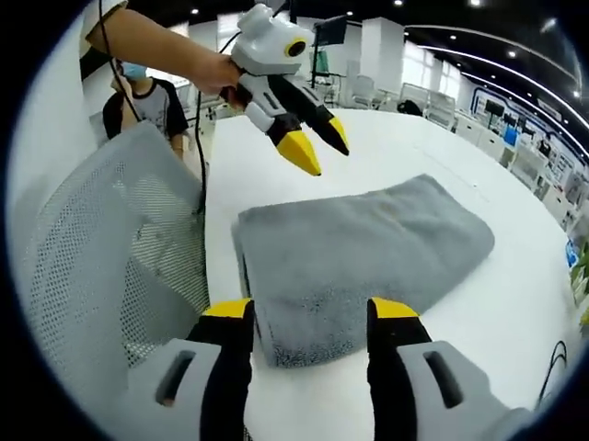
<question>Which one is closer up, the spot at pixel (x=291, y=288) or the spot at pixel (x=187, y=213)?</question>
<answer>the spot at pixel (x=291, y=288)</answer>
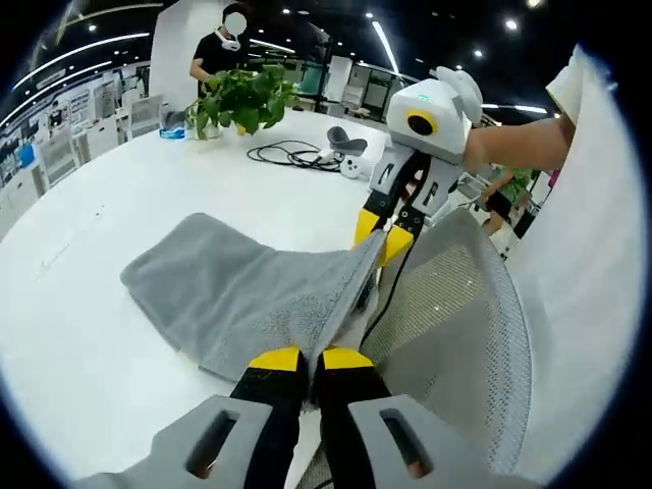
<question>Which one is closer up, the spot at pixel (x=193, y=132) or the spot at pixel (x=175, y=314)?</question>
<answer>the spot at pixel (x=175, y=314)</answer>
